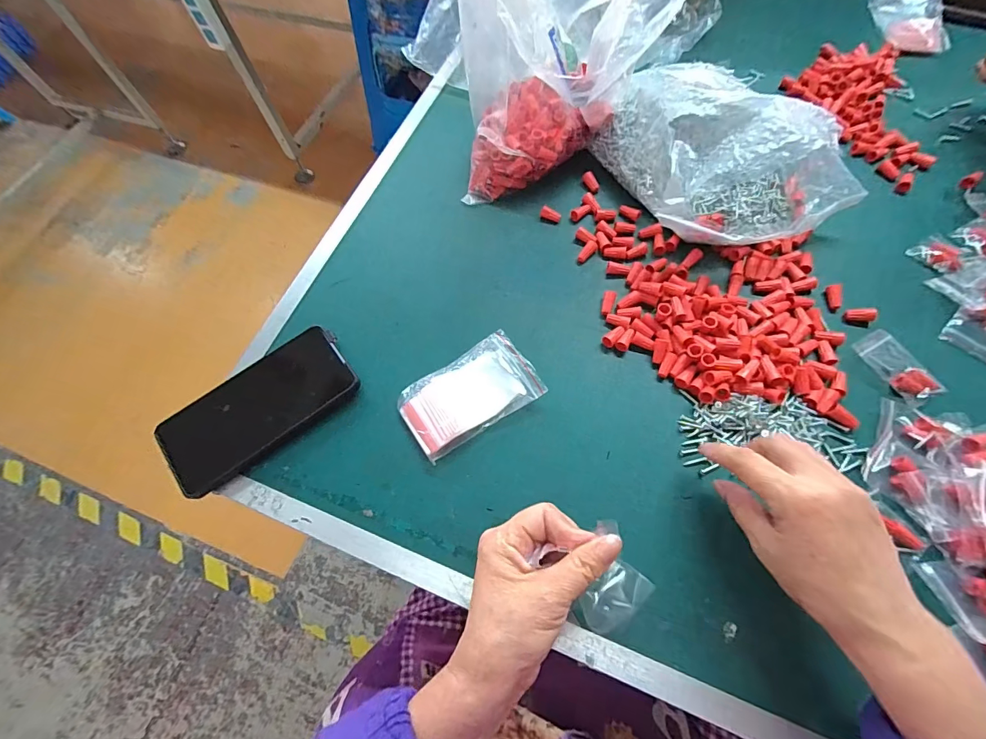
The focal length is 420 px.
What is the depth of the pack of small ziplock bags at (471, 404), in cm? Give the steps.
Opposite edges: (410, 432), (527, 359)
True span: about 12.0 cm
Apparent span = sqrt((527 - 410)^2 + (432 - 359)^2) = 138 px
Distance = focal length * true span / apparent span = 420 * 12.0 / 138 = 36.5 cm
